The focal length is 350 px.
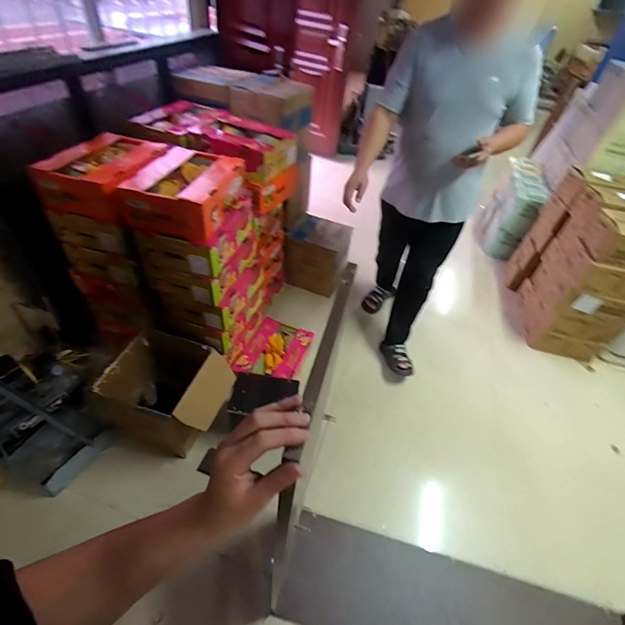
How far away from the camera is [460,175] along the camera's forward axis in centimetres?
143.1

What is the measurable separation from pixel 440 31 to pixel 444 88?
19.2 centimetres

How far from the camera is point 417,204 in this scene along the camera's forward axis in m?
1.541

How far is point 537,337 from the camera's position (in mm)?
2015

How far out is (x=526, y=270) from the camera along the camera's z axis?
231.2 cm

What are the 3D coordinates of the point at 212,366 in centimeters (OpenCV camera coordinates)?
(-37.9, 20.5, 132.8)

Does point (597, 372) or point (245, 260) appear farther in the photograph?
point (597, 372)

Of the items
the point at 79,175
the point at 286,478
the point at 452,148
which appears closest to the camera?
the point at 286,478

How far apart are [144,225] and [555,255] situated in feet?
7.207

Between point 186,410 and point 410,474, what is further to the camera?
point 410,474

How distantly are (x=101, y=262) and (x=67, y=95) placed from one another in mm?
852

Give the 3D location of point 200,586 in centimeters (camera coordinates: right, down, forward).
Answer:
(-37.2, 91.3, 117.2)

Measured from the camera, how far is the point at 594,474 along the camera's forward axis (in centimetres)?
184.2

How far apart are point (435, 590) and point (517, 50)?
183.5cm

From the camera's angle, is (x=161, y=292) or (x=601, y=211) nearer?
(x=161, y=292)

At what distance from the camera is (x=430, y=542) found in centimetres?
201.9

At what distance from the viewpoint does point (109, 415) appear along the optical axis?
1557 mm

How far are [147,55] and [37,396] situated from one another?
192.3 centimetres

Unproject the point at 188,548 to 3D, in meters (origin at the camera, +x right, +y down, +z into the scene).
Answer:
(-0.125, 0.238, 0.355)

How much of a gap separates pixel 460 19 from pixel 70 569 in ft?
5.705

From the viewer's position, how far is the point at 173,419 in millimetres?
1303

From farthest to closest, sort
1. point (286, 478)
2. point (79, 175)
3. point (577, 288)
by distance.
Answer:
point (577, 288) → point (79, 175) → point (286, 478)

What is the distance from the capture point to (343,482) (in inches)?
83.50
